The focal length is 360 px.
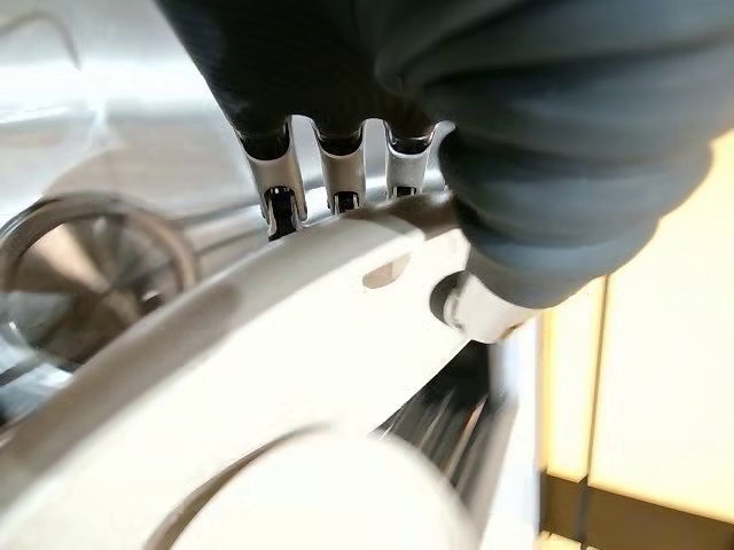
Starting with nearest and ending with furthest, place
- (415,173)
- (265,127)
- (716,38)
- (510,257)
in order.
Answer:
1. (716,38)
2. (510,257)
3. (265,127)
4. (415,173)

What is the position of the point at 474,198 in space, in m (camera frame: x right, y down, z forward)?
(0.018, -0.017, 0.064)

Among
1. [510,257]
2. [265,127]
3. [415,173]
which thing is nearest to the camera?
[510,257]

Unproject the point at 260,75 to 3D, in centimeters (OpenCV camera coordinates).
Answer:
(-2.4, -4.6, 7.4)

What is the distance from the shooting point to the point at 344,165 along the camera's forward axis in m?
0.130

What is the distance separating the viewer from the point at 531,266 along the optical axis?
69mm

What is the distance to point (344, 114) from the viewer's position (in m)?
0.090

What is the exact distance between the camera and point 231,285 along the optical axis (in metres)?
0.084

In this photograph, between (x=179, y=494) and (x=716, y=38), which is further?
(x=179, y=494)

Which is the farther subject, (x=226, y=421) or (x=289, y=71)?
(x=226, y=421)

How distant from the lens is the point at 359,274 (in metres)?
0.091

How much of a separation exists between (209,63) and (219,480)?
11.8 cm

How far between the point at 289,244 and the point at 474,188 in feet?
0.163

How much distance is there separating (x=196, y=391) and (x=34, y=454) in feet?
0.093

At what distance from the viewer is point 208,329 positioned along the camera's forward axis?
78mm

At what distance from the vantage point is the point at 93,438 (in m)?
0.067

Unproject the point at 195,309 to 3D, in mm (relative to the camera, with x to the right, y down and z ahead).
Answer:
(-40, 3, 81)

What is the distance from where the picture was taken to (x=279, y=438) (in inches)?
5.31

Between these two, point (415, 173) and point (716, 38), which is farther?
point (415, 173)

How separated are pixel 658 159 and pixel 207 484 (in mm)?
136

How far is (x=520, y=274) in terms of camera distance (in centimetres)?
7.3
